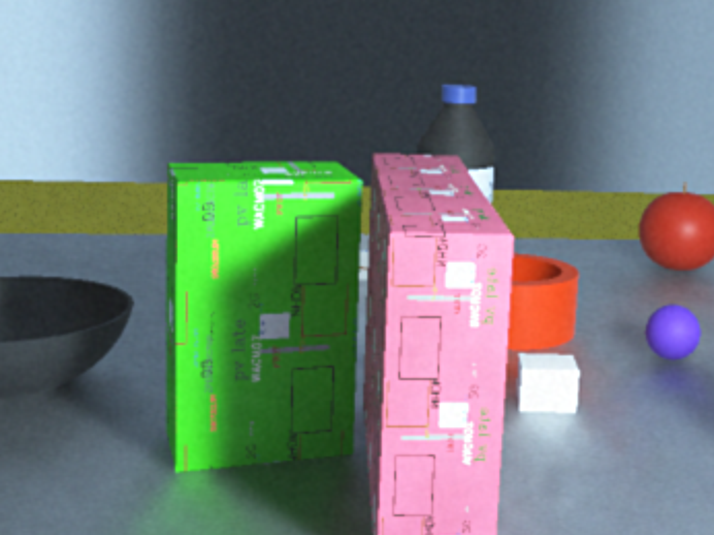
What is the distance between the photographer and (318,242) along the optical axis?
61.7 centimetres

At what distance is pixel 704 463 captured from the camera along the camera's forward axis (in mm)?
641

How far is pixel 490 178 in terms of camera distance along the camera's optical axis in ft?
3.286

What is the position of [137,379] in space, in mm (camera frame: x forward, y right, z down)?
(768, -138, 70)

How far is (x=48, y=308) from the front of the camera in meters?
0.817

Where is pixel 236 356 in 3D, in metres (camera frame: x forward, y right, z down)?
(0.622, -0.062, 0.046)

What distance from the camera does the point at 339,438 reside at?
64.8 centimetres

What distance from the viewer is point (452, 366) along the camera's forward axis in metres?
0.497

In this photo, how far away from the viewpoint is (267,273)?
61.4cm

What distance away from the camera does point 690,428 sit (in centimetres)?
69.2

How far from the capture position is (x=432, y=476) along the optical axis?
0.510m

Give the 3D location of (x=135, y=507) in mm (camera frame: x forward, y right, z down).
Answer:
(592, -106, 116)
